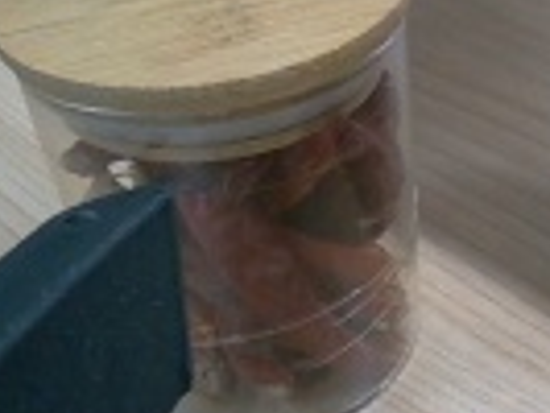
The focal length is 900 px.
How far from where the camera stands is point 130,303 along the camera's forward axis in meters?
0.088

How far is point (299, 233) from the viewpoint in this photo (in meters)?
0.154

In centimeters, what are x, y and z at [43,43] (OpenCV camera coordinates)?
(-3.3, -2.4, 14.2)

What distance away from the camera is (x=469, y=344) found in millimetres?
193

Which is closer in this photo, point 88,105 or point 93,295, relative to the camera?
point 93,295

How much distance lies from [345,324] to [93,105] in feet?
0.207

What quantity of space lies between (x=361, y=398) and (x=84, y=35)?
88mm

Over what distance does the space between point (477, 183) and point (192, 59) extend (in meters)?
0.120

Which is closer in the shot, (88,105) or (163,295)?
(163,295)

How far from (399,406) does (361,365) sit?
14mm

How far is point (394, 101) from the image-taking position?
6.15 inches

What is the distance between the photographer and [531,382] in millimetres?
183

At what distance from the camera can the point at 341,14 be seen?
0.138 meters

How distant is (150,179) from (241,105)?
0.022m

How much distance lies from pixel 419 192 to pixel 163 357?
0.148m

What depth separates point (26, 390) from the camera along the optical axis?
72 mm

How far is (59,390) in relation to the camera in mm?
77

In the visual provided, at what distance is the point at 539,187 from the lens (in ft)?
0.752

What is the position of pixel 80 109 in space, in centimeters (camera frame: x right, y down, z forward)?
(-2.6, -1.4, 13.8)

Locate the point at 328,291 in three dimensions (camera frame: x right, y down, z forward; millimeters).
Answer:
(10, 15, 164)
